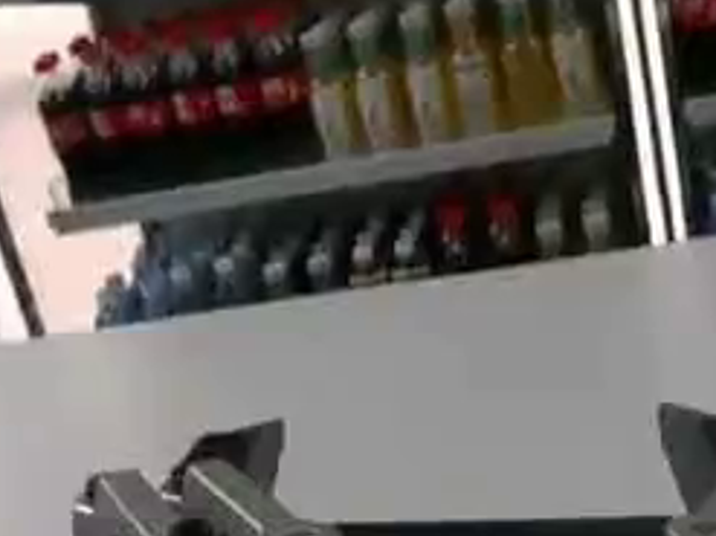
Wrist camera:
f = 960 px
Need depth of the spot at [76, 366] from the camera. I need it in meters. 0.669 m
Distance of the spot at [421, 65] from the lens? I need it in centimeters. 135.5 cm
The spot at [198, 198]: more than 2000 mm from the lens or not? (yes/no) No
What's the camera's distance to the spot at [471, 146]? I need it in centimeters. 134.9 cm
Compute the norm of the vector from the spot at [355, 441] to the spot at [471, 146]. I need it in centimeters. 92.7 cm
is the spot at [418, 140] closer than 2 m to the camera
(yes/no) Yes
